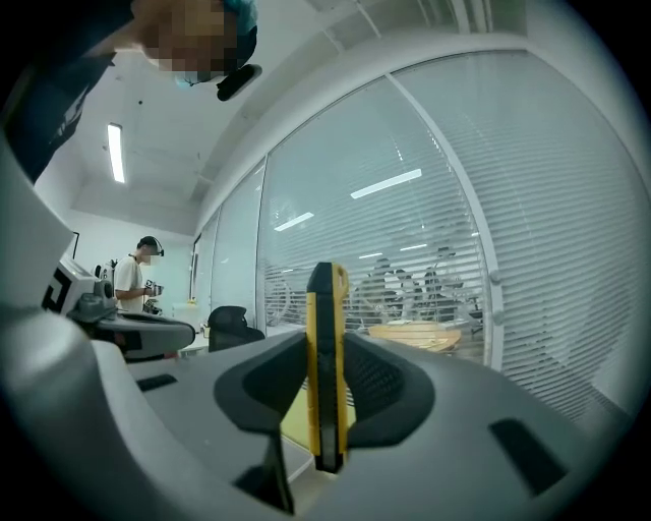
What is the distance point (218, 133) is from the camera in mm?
1519

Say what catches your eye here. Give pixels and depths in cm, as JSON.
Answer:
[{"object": "utility knife", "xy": [326, 295], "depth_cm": 11.8}]

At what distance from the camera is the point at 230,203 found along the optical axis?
58.40 inches

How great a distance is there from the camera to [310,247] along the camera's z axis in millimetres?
678

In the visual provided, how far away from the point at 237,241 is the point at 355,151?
1.08 meters

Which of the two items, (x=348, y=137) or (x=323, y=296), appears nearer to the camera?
(x=323, y=296)

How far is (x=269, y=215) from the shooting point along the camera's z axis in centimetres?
92.8

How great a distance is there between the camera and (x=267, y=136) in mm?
1217

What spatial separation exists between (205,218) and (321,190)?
8.341 feet

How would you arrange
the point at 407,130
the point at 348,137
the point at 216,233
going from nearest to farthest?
the point at 407,130 < the point at 348,137 < the point at 216,233

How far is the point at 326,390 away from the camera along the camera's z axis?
9.4 centimetres

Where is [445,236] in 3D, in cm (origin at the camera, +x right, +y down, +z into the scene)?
(34.3, -6.4, 37.3)

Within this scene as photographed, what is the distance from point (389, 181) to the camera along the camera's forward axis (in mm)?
494

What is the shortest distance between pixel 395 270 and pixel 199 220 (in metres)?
3.63

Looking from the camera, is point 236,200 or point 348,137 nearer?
point 348,137

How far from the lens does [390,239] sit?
0.47 metres

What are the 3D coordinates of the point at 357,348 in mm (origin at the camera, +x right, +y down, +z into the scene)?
(20, 58, 90)

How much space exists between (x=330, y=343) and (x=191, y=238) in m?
3.96
